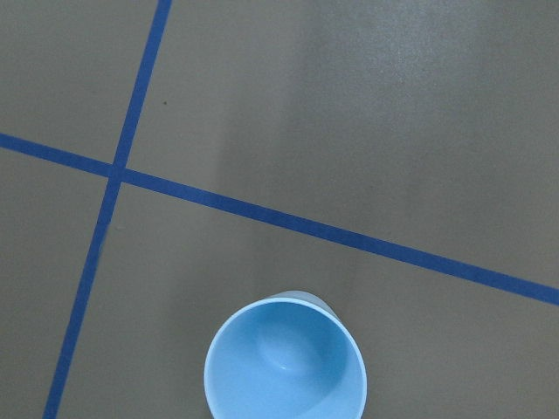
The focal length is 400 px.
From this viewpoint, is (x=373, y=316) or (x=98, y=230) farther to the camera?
(x=98, y=230)

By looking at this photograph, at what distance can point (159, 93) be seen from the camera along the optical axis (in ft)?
0.936

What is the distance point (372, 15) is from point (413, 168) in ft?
0.347

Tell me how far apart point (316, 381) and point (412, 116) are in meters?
0.181

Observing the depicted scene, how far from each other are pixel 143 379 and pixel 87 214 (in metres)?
0.124

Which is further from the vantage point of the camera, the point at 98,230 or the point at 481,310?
the point at 98,230

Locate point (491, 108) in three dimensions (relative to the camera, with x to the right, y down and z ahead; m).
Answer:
(0.136, -0.064, 0.259)

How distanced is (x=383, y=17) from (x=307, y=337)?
0.717 ft

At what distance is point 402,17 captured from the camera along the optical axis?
26.6cm

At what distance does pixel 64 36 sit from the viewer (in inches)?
11.58

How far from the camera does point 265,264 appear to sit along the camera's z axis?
0.276 metres

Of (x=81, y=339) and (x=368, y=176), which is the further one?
(x=81, y=339)

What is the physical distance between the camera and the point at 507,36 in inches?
10.17

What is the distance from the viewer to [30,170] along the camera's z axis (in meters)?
0.296

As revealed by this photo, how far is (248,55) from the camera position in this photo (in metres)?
0.278

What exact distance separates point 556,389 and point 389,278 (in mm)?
124

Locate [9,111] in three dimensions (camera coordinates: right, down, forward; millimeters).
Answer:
(-201, -72, 299)

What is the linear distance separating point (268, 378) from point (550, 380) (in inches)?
7.03

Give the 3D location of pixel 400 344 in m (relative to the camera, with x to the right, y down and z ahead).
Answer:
(0.079, 0.090, 0.265)

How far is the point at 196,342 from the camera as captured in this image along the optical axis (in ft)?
0.921

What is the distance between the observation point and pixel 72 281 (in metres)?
0.292
